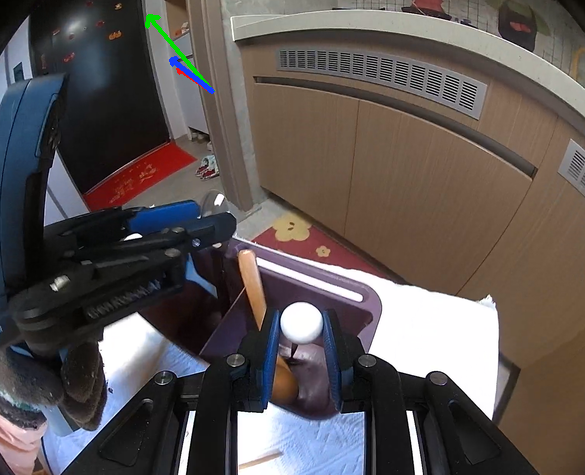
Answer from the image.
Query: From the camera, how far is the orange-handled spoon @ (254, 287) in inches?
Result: Approx. 6.4 in.
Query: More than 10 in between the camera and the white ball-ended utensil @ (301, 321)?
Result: No.
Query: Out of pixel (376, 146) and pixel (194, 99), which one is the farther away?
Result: Pixel (194, 99).
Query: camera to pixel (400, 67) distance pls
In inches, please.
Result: Approx. 14.7 in.
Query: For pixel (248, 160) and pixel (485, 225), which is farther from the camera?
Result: Pixel (248, 160).
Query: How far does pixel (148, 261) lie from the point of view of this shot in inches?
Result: Approx. 3.2 in.
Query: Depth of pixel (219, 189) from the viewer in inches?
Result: Approx. 52.1 in.
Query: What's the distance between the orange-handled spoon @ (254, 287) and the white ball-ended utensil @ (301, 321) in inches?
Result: Approx. 2.6 in.
